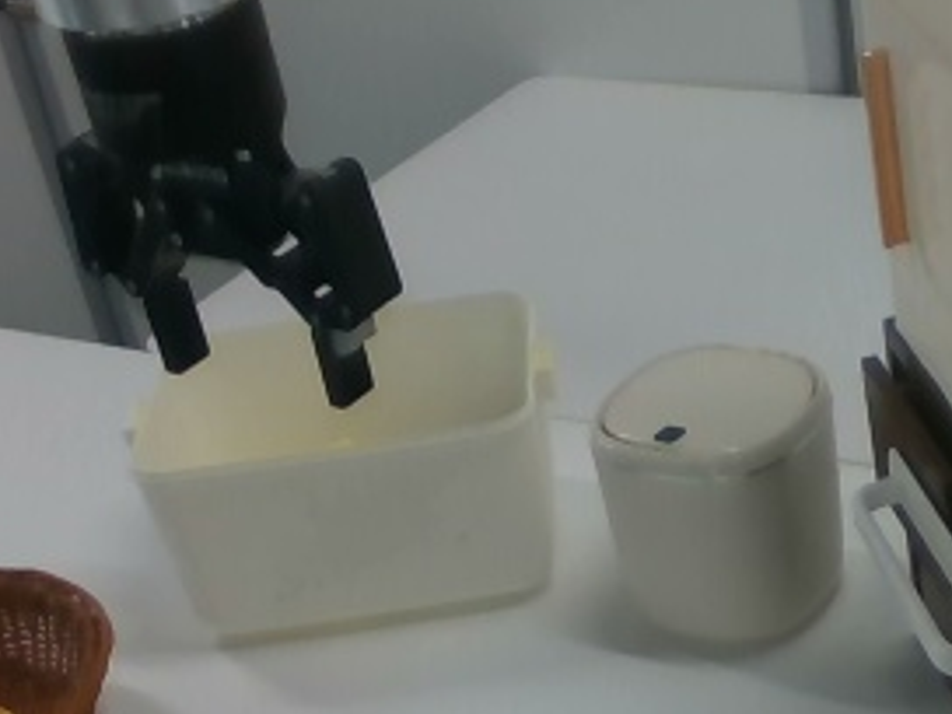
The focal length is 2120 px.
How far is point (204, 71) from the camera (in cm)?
79.0
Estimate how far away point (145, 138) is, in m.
0.80
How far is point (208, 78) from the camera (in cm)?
79.2
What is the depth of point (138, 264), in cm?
88.1
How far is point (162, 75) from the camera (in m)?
0.79
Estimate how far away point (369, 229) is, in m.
0.83
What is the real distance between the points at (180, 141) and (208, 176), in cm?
3.2
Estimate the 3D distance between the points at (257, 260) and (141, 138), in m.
0.06
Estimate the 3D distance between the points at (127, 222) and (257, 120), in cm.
11.9
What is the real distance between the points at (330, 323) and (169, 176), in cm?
8.6
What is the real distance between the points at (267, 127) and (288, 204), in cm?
3.5
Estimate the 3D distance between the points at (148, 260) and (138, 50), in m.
0.11
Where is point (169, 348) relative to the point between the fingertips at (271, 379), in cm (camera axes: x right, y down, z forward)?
-4.5, -1.4, 0.6
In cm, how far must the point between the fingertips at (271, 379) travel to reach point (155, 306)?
5.7
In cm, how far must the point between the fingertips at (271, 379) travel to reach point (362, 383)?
5.7
